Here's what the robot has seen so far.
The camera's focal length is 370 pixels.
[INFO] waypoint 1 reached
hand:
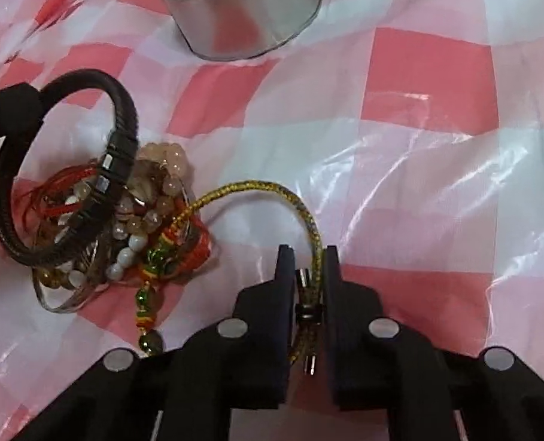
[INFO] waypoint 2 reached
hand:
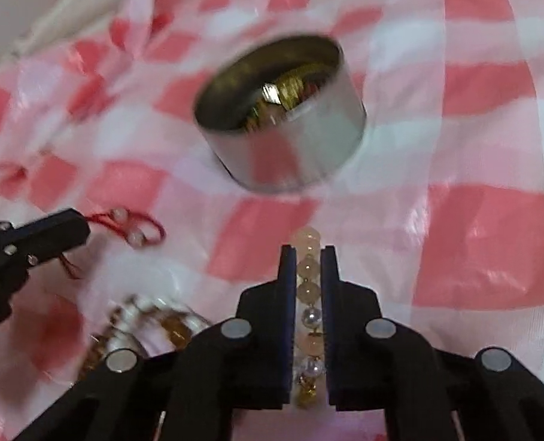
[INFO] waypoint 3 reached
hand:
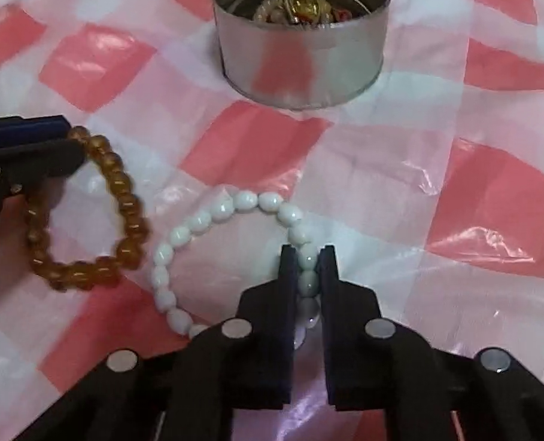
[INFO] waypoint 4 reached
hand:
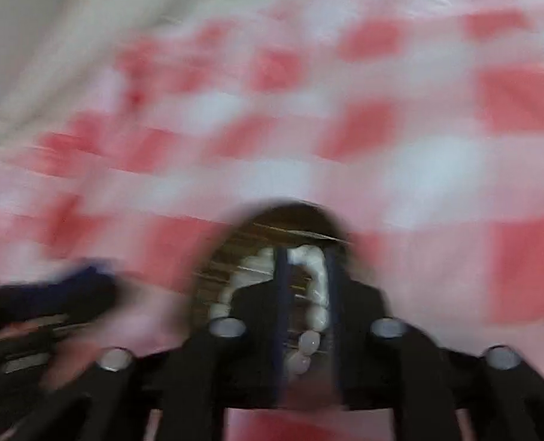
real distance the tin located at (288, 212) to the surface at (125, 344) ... 13.2 centimeters
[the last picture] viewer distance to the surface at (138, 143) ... 36.4 centimeters
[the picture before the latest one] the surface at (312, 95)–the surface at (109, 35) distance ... 12.5 centimeters
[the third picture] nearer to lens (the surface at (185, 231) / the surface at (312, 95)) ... the surface at (185, 231)
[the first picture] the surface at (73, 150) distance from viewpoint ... 19.0 centimeters
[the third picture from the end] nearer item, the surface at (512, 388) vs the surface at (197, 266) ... the surface at (512, 388)
